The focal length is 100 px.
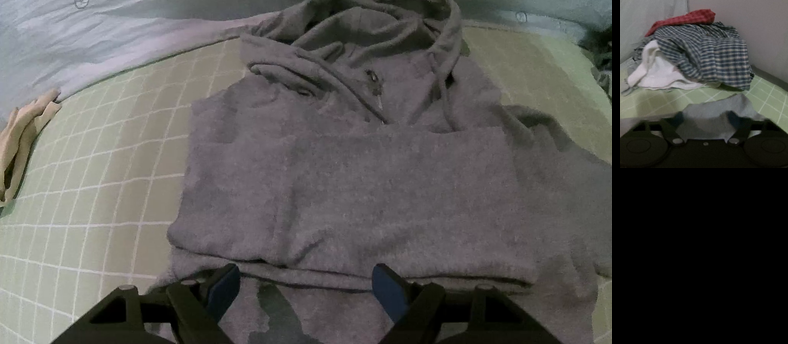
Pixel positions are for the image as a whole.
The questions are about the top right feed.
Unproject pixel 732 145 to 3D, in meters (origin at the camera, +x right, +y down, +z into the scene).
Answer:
(0.018, 0.038, 0.048)

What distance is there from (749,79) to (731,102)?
0.06 metres

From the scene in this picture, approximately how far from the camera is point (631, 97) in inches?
7.82

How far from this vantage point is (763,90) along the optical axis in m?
0.21

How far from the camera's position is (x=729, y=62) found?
6.72 inches

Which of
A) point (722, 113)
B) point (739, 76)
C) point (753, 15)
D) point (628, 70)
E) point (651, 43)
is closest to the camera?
point (722, 113)

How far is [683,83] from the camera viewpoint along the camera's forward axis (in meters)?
0.22

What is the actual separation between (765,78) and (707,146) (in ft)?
0.95

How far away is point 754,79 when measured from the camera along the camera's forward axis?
0.25 metres

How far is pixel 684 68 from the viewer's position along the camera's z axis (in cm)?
19.2

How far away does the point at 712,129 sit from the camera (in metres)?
0.12

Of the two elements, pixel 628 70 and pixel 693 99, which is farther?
pixel 628 70

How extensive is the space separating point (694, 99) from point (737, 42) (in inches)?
5.81

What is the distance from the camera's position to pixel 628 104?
6.94 inches

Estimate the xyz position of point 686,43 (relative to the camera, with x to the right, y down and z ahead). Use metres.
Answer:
(-0.038, -0.087, 0.192)

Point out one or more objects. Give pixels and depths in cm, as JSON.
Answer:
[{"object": "wall", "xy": [769, 32], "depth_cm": 22.0}]

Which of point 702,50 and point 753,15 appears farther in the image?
point 753,15

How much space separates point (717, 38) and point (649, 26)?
15.76 inches
